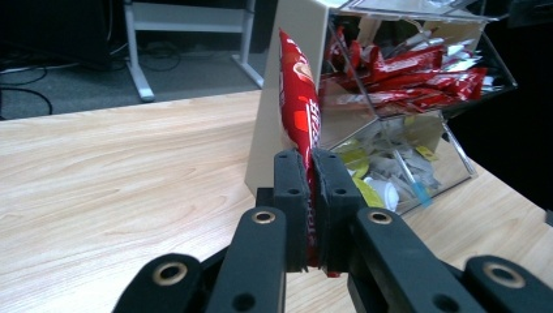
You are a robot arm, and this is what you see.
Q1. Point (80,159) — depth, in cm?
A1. 36.4 cm

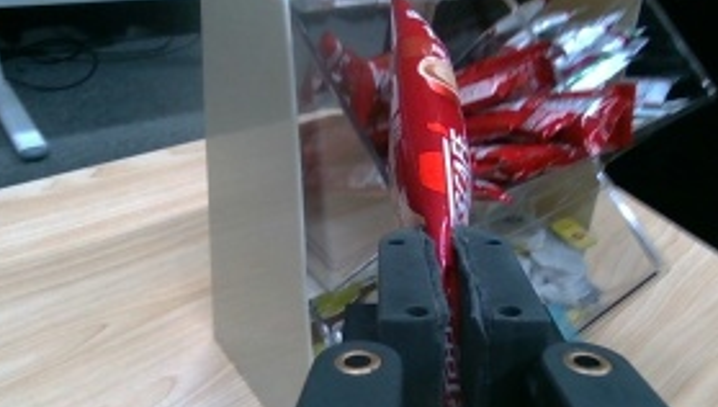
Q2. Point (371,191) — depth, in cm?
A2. 24.4 cm

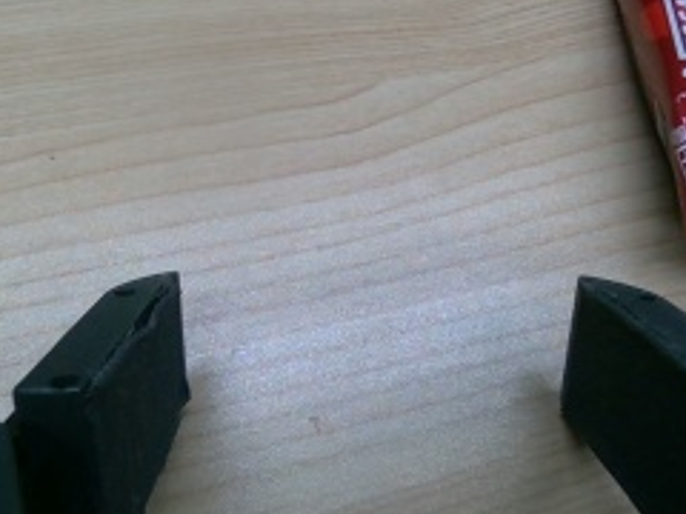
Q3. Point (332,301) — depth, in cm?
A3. 11.6 cm

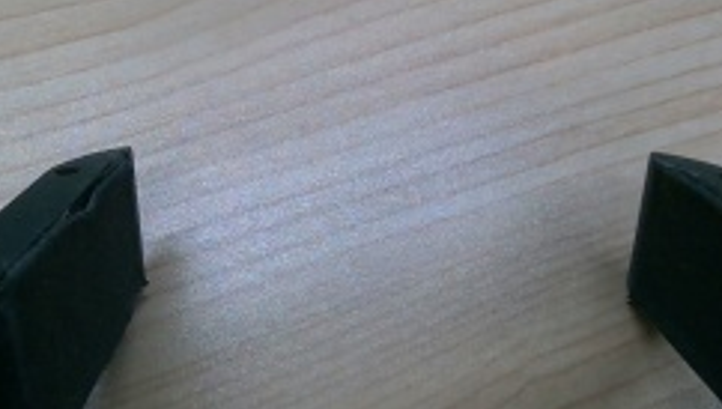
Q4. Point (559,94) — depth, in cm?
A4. 12.2 cm

